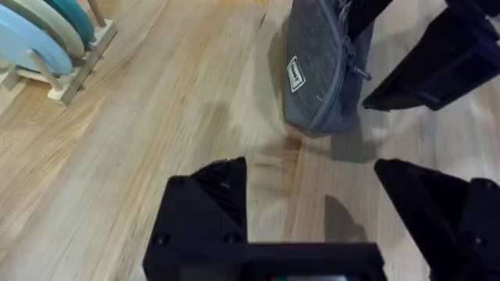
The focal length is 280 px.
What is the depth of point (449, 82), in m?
0.207
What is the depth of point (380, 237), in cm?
28.1
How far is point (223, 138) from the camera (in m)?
0.315
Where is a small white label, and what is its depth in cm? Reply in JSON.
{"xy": [295, 76], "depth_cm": 31.4}
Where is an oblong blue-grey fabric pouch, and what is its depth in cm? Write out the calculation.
Position in the image: (325, 74)
Edge pixels: (287, 65), (364, 71)
Apparent size = √((364 - 287)² + (71 - 65)²) = 77 px
True size ≈ 8.3 cm
Depth = focal length × true size / apparent size = 280 × 8.3 / 77 = 30.2 cm
